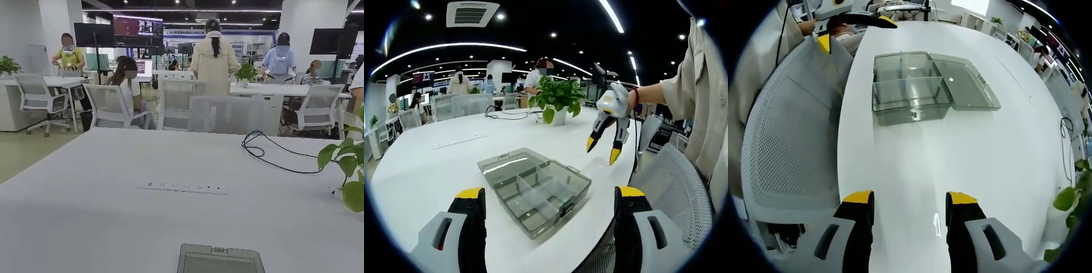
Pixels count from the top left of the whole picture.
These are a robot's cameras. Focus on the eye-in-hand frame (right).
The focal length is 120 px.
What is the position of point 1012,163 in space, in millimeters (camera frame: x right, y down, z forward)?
(203, 48, 171)

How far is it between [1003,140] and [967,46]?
1.380ft

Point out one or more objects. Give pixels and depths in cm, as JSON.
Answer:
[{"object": "box", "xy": [907, 85], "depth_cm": 18.1}]

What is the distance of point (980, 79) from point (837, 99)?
0.346 meters

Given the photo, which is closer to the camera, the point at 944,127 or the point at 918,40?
the point at 944,127

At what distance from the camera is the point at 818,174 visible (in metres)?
0.142

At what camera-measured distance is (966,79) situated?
212 mm

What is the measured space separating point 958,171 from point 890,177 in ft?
0.331

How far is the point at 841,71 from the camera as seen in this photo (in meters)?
0.264

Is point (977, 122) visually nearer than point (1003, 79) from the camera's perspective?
Yes

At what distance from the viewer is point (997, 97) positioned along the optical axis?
234mm

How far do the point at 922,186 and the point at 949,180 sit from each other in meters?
0.041

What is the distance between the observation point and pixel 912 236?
131 mm

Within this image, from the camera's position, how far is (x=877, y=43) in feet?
1.076

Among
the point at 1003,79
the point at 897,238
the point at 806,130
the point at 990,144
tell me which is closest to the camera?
the point at 897,238

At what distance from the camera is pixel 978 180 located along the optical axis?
162mm

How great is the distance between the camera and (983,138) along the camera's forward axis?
0.190 meters

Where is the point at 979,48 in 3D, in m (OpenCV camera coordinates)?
(0.309, -0.403, 0.354)
